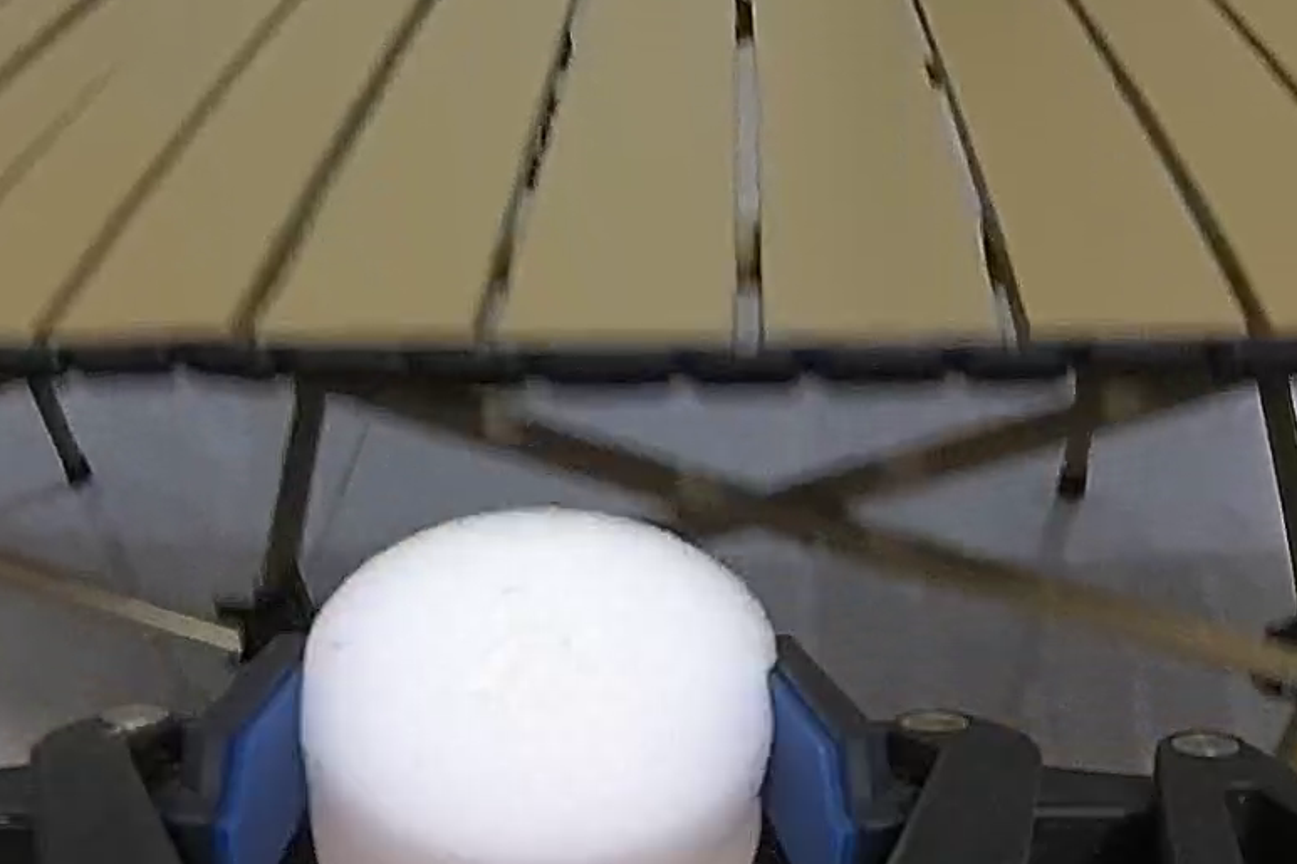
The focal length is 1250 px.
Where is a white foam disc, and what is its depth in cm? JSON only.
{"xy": [536, 747], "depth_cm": 11.2}
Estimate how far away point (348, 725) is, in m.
0.117
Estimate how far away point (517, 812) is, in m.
0.109
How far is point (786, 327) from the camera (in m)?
0.270
